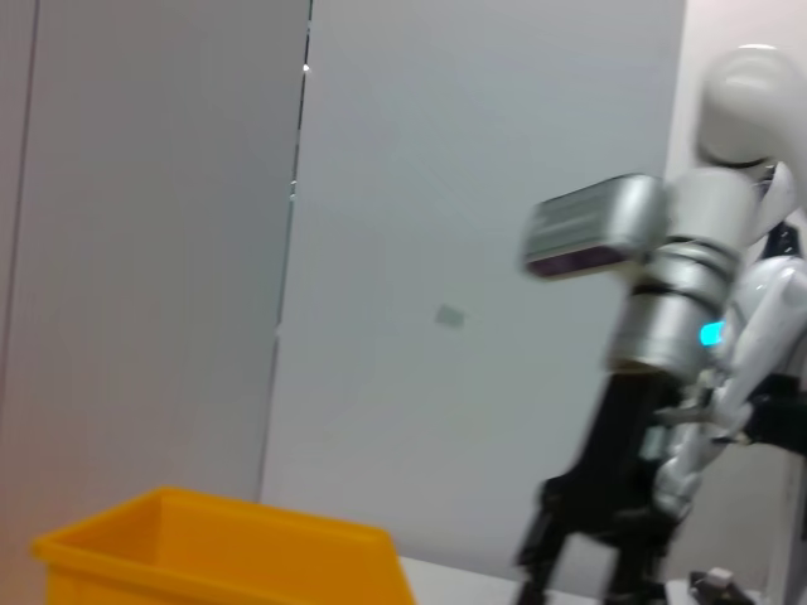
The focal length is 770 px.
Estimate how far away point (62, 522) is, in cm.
57.2
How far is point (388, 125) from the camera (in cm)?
84.5
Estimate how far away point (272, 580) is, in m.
0.56
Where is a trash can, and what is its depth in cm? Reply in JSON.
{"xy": [216, 550], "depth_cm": 57.3}
